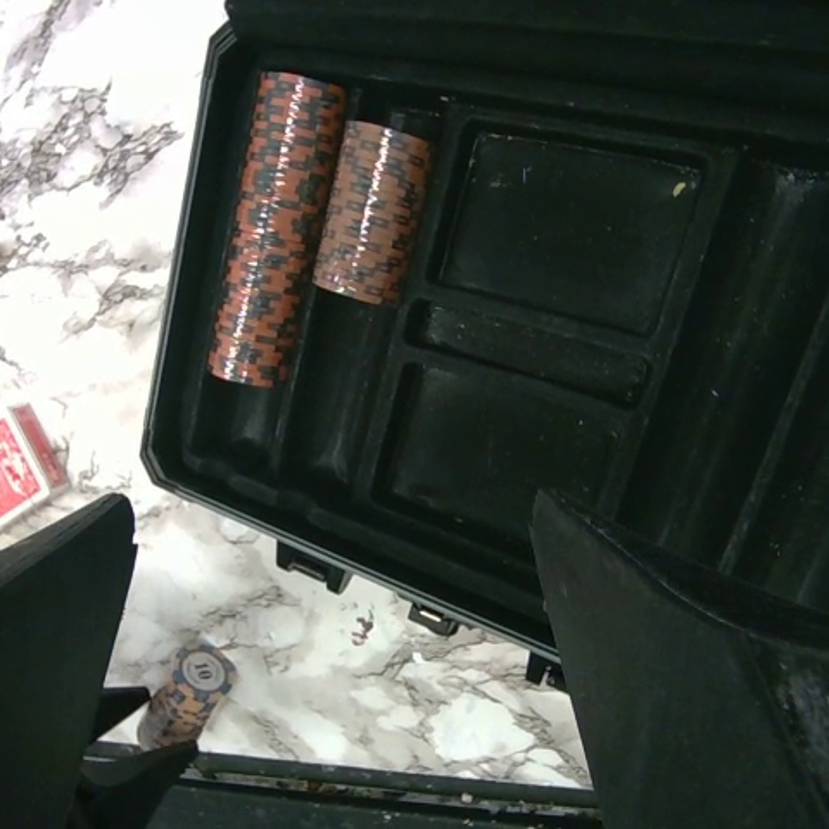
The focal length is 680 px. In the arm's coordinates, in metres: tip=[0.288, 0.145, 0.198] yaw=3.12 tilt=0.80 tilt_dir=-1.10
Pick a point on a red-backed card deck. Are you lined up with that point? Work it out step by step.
Red-backed card deck: pixel (6, 470)
Spot straight below the gripper: (515, 397)
Offset right in the image ≈ -0.344 m
Offset up in the image ≈ -0.066 m
Image right, in the arm's axes = (cos(yaw), sin(yaw)) = (cos(3.12), sin(3.12)) = (-1.000, 0.022)
Image up, in the arm's axes = (-sin(yaw), cos(yaw)) = (-0.022, -1.000)
Move = offset right * image right + offset up * image up = -0.344 * (-1.000, 0.022) + (-0.066) * (-0.022, -1.000) = (0.345, 0.058) m
Target = tip + move = (0.288, 0.145) + (0.345, 0.058) = (0.633, 0.203) m
Distance to move = sqrt(0.345^2 + 0.058^2) = 0.350 m
Lined up (within 0.02 m)? 0.350 >= 0.02, so no
